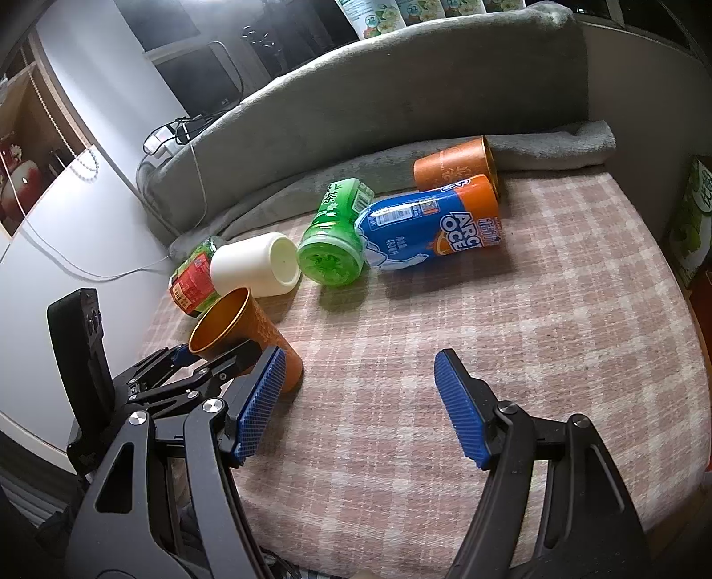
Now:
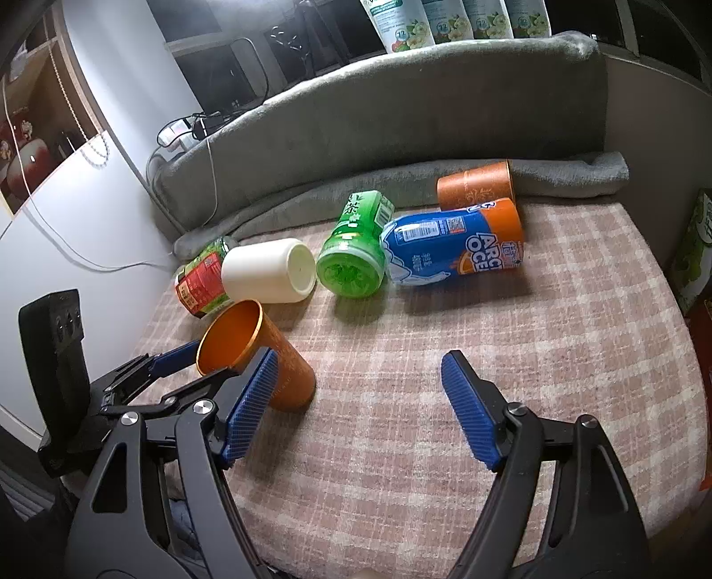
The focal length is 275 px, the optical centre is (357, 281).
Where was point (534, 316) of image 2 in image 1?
[518, 293]
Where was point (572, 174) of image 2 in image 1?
[555, 146]
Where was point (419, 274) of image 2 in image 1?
[395, 257]
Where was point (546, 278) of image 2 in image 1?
[530, 253]
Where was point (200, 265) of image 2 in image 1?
[190, 266]
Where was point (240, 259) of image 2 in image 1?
[227, 257]
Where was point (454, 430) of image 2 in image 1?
[436, 414]
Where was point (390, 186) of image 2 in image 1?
[369, 173]
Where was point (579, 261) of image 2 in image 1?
[565, 235]
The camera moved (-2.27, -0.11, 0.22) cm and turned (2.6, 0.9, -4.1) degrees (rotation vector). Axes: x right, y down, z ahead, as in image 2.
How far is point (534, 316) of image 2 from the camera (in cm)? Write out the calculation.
Same point in image 1: (518, 293)
Lens distortion: too large to triangulate
Depth ≈ 19.4 cm
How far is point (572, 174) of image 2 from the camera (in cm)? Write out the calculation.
Same point in image 1: (555, 146)
Lens distortion: too large to triangulate
Depth ≈ 23.2 cm
